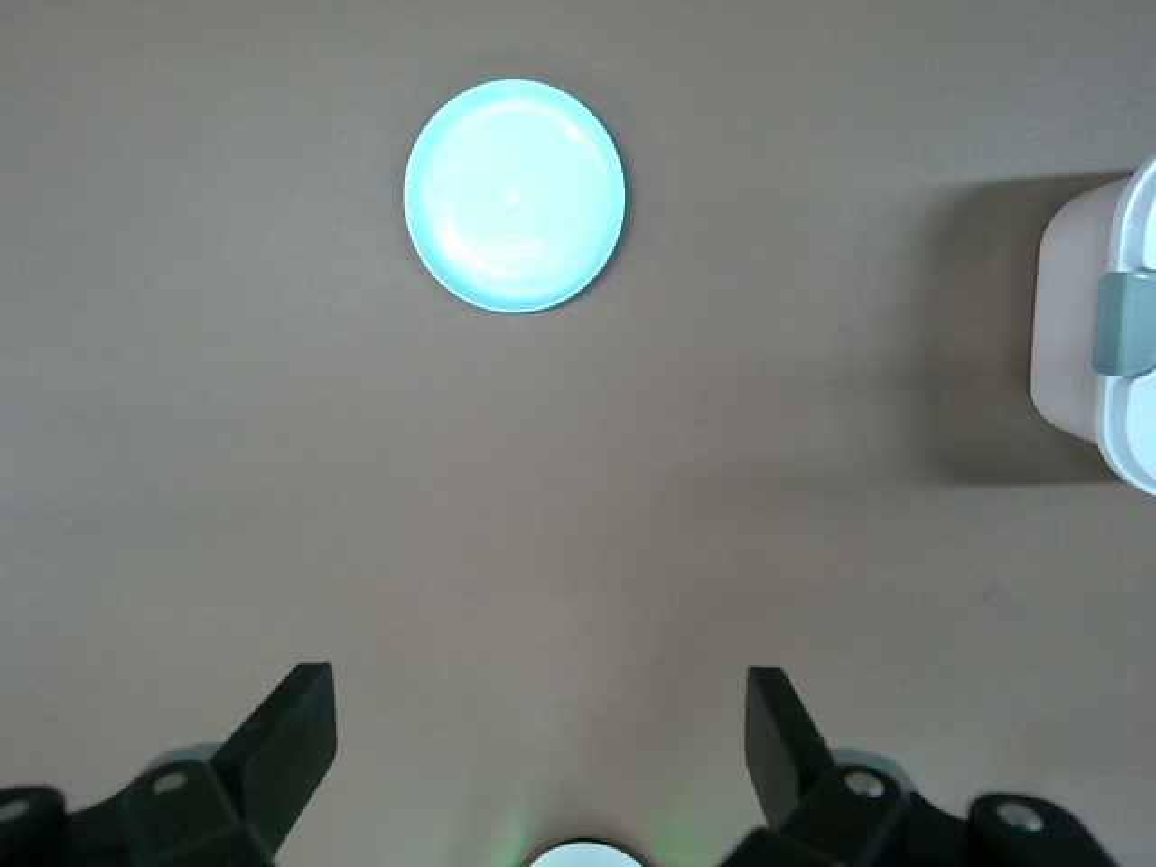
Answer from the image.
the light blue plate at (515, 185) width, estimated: 18.4 cm
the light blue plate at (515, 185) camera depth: 58.9 cm
